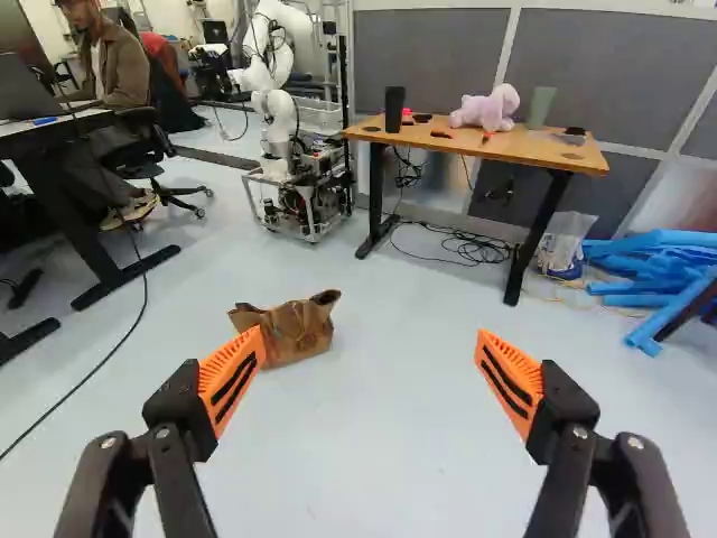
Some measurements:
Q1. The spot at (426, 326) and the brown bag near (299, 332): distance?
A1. roughly 0.6 m

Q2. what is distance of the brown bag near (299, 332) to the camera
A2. Roughly 1.0 m from the viewpoint.

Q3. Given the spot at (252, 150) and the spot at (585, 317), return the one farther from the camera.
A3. The spot at (252, 150), it's more distant.

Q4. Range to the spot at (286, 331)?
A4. Maybe 1.0 m.

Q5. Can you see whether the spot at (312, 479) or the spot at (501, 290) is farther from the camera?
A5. Probably the spot at (501, 290).

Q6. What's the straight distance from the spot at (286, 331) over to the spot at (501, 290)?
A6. I'd say 1.1 m.

